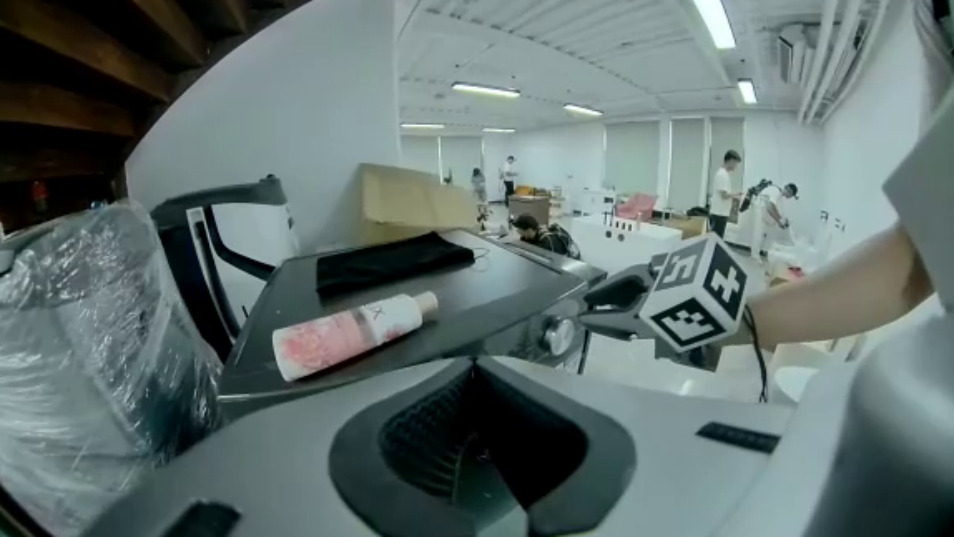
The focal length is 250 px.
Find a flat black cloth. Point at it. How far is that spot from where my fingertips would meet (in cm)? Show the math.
Where the fingertips would meet: at (481, 352), depth: about 11.0 cm
Flat black cloth: at (394, 263), depth: about 54.7 cm
Forward = object depth - fingertip depth = 54.7 - 11.0 = 43.7 cm
Right of the fingertips: about -16.4 cm
Down from the fingertips: about 0.5 cm
Straight-line distance = sqrt(forward^2 + right^2 + down^2) = sqrt(43.7^2 + (-16.4)^2 + 0.5^2) = 46.7 cm
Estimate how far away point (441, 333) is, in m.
0.33
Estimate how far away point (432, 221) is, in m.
1.08
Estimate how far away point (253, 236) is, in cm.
84.6
